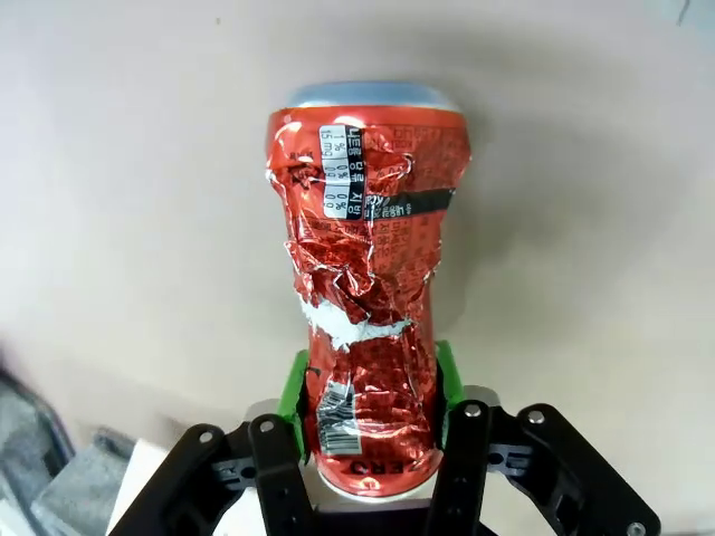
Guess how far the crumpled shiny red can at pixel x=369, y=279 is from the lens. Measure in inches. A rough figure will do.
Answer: around 4 inches
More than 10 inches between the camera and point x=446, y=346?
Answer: no
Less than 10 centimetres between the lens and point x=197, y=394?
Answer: no
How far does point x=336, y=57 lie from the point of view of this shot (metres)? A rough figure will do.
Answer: around 0.14 metres
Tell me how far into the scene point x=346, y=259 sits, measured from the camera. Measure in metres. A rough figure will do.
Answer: around 0.11 metres
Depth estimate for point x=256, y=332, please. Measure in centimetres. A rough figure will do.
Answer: around 19 centimetres
